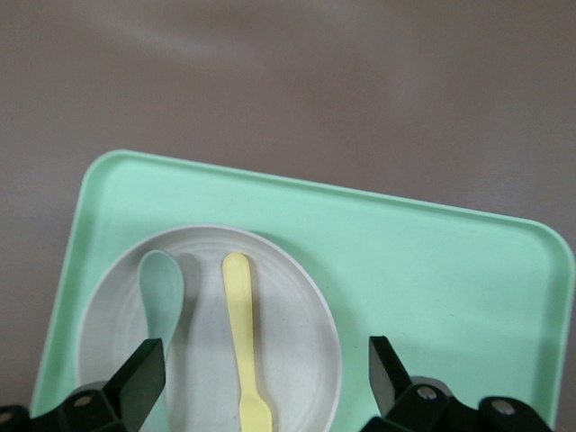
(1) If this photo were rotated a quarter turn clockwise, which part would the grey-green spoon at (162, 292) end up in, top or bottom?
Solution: top
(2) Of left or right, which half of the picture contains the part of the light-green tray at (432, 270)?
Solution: right
